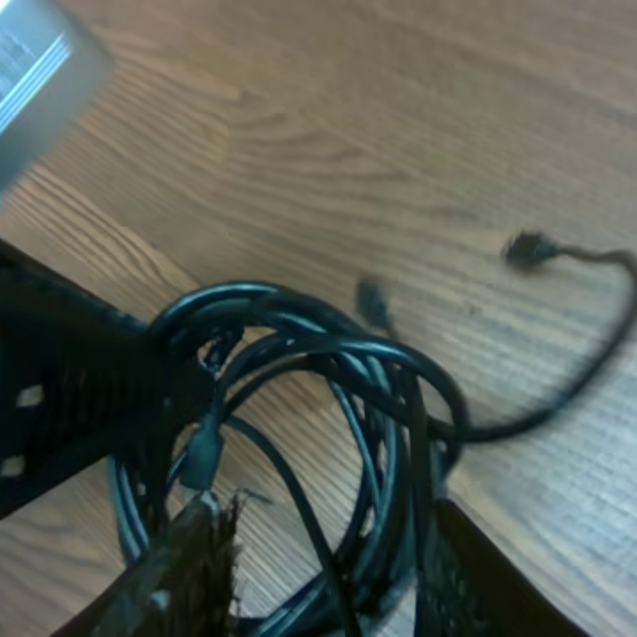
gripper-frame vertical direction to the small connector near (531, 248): down
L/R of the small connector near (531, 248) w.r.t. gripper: right
